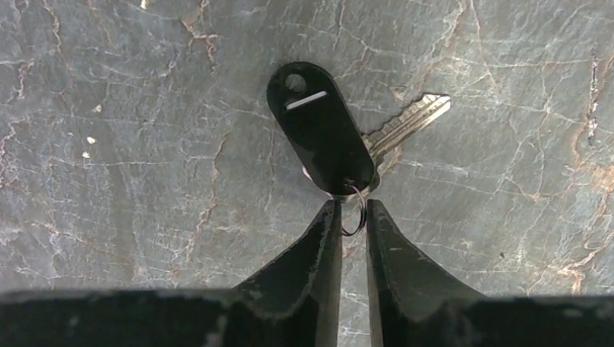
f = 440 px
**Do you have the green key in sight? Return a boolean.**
False

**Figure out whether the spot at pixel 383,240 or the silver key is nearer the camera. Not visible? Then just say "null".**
The spot at pixel 383,240

